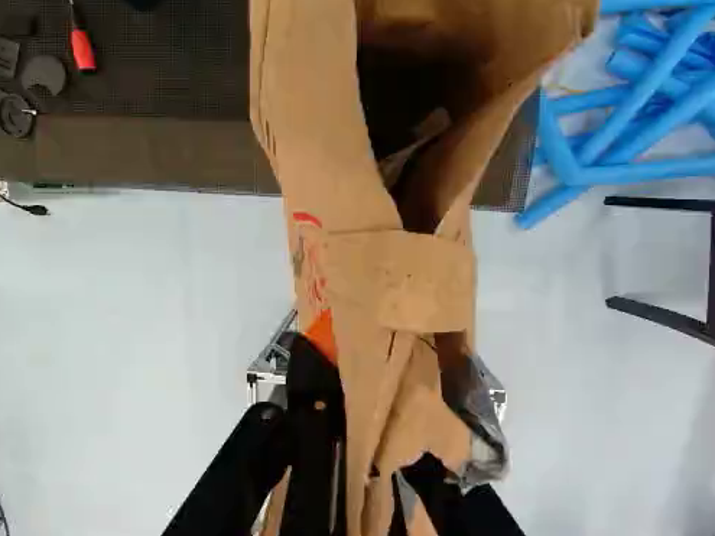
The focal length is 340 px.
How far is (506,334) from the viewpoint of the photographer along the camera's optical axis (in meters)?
1.288

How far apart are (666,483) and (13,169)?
2.286m

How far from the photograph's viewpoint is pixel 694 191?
1.161 meters

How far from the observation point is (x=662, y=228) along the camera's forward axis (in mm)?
1192

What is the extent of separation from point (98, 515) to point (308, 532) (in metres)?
2.150

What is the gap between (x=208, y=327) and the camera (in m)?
1.328

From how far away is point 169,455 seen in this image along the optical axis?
1.442 meters

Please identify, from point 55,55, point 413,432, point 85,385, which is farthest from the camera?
point 85,385

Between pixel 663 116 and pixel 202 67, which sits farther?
pixel 663 116

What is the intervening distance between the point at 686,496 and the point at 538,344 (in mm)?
948

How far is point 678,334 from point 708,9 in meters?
1.018

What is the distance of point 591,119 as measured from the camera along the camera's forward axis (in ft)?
3.716

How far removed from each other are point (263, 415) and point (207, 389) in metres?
1.454

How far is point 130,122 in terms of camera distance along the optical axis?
561mm

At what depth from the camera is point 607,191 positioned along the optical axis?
117.5cm

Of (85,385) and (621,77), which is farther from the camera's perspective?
(85,385)

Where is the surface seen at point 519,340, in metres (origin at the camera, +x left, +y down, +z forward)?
(-0.594, 0.266, 1.291)

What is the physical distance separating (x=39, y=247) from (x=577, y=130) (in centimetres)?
201.8

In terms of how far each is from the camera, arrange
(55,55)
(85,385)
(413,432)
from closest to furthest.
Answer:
1. (413,432)
2. (55,55)
3. (85,385)

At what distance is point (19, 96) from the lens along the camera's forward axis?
0.548 meters

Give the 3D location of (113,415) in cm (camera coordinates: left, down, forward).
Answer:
(104.5, 63.2, 141.6)

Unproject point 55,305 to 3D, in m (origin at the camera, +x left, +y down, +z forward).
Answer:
(1.233, 0.154, 1.333)

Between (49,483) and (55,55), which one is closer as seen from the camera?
(55,55)
